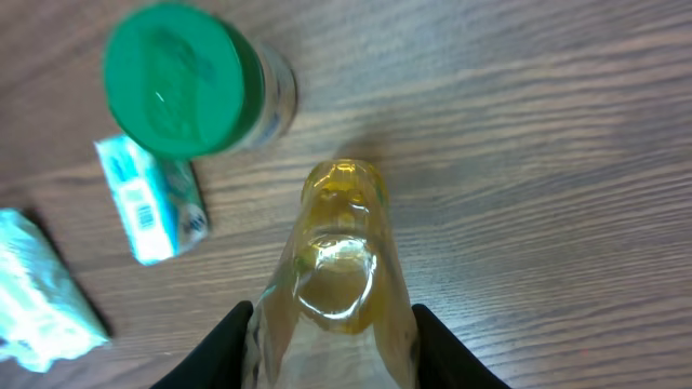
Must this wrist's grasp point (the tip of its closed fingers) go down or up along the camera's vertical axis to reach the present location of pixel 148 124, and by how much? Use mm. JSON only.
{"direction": "up", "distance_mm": 65}

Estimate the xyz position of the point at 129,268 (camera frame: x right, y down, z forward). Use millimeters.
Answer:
(-166, 59, 269)

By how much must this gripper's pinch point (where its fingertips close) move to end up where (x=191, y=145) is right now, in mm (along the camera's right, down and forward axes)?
(-66, -55, 57)

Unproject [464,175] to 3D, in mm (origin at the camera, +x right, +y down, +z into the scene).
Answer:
(76, -11, 220)

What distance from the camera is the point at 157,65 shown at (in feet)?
0.48

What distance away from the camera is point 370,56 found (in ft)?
0.70

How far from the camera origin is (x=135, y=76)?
149 millimetres

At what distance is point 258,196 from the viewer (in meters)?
0.24

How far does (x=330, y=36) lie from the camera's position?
214 millimetres

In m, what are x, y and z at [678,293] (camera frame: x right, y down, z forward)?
(0.209, 0.063, 0.217)

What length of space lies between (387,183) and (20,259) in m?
0.27

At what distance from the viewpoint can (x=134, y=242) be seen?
202mm

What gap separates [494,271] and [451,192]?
2.39 inches

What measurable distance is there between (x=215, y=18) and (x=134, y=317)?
0.25m

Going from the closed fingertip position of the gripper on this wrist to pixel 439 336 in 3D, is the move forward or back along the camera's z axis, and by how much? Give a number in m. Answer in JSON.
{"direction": "back", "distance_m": 0.021}

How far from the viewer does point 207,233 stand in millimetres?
252

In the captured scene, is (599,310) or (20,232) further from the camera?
(20,232)

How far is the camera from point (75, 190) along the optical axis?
261 millimetres

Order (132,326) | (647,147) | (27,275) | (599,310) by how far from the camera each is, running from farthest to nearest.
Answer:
(132,326), (27,275), (599,310), (647,147)

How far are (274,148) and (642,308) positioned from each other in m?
0.26

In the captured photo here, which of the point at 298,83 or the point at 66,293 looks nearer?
the point at 298,83

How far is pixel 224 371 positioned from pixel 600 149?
232mm

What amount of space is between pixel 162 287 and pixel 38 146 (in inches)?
5.49

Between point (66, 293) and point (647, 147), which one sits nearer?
point (647, 147)

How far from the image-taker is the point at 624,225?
0.21m

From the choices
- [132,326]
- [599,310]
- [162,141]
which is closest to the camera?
[162,141]

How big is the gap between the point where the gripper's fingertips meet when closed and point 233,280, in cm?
18.5
